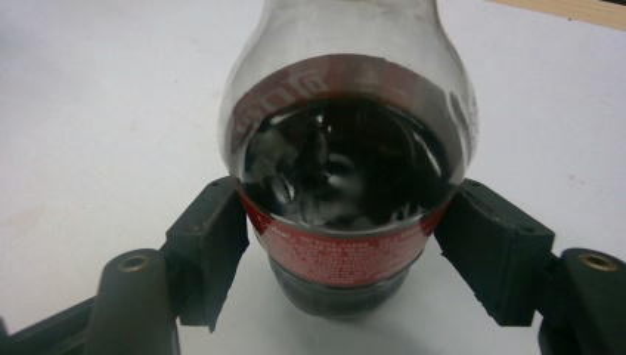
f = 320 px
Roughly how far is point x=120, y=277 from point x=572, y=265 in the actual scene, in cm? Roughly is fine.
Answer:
9 cm.
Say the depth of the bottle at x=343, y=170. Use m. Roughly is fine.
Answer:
0.07 m.
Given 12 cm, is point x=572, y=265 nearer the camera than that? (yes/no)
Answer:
Yes.
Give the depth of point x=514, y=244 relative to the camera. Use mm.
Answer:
69 mm.
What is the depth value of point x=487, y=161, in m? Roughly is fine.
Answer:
0.19 m.
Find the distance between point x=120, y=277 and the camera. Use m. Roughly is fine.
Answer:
0.06 m.
